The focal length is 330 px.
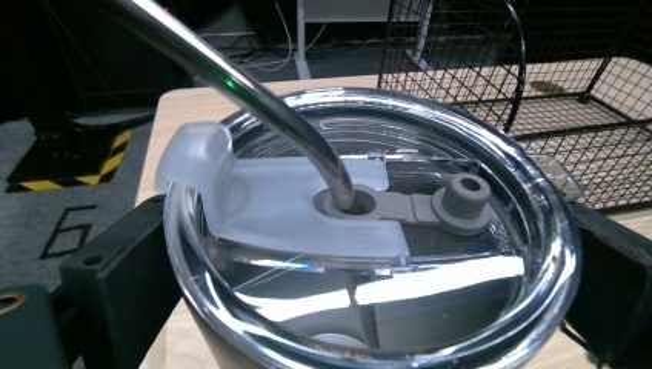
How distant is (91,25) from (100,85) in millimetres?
255

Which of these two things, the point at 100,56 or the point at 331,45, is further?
the point at 331,45

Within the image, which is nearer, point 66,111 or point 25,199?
point 25,199

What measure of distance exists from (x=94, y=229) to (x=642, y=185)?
1290 millimetres

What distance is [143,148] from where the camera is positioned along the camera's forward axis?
138.0cm

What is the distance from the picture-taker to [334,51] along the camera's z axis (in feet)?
7.518

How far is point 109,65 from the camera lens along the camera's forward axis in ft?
4.721

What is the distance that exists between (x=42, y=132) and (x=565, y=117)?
5.165 ft

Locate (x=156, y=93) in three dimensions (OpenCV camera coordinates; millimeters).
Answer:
(-798, -431, 1558)

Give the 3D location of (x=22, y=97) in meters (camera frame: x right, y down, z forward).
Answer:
(-1.035, -0.297, 1.129)

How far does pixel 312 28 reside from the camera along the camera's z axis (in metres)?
2.069

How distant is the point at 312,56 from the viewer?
7.258 feet

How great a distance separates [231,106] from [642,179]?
46.5 centimetres

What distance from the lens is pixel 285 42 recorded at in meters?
2.141

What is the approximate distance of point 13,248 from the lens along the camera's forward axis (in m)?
0.983

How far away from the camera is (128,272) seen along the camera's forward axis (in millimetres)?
65

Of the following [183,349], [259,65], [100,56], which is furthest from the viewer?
[259,65]

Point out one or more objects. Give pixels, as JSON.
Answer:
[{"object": "clear lid", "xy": [462, 254]}, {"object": "bent metal straw", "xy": [254, 93]}]
